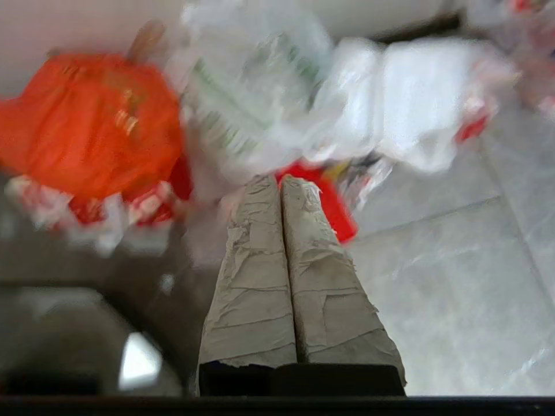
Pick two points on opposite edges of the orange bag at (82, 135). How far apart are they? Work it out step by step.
True span: about 18.7 cm
Opposite edges: (81, 197), (84, 54)
Span in pixels = sqrt((84 - 81)^2 + (197 - 54)^2) = 143 px
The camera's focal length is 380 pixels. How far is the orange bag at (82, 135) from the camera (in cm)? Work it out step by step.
Depth = focal length * true span / span in pixels = 380 * 18.7 / 143 = 49.7 cm
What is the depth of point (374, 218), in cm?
70.6
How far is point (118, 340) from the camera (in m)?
0.460
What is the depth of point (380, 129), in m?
0.602
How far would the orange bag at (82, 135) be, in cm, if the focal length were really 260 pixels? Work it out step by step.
Depth = focal length * true span / span in pixels = 260 * 18.7 / 143 = 34.0 cm
